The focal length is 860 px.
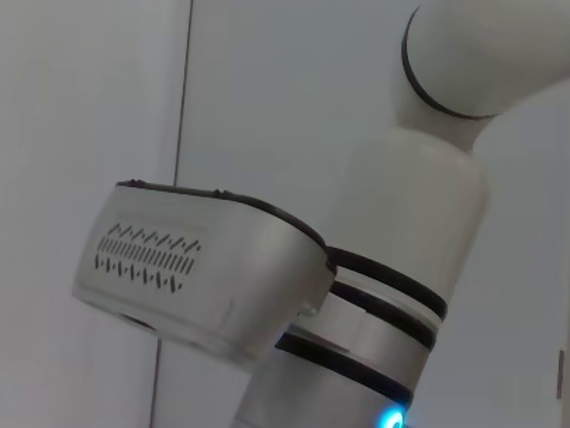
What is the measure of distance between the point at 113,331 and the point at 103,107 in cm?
19.8

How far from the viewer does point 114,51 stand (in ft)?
2.366

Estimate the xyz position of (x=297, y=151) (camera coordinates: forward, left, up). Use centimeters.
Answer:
(80.6, -1.2, 5.9)

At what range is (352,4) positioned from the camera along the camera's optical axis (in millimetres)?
789

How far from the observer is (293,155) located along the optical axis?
31.78 inches

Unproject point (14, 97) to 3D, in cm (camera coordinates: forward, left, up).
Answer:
(60.9, 19.0, 8.2)

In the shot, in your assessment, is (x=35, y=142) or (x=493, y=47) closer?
(x=493, y=47)

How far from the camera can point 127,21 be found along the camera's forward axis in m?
0.735

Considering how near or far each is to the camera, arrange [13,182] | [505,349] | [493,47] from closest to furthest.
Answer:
[493,47] → [13,182] → [505,349]

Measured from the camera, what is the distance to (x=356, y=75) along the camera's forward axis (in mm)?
789

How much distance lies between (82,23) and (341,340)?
0.429 metres

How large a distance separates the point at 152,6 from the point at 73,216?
0.696 feet

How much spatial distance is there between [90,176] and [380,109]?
0.870ft

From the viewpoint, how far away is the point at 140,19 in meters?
0.754

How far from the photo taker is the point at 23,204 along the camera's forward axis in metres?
0.631

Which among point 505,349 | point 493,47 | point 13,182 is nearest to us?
point 493,47

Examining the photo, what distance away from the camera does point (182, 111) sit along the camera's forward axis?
83.8 centimetres

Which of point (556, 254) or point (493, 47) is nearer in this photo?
point (493, 47)

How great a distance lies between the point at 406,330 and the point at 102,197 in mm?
429

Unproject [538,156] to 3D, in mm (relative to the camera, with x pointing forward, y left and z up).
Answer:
(738, -220, 50)

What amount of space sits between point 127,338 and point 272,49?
30.0 centimetres

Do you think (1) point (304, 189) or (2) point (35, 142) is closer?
(2) point (35, 142)

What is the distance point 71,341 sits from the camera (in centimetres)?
70.5
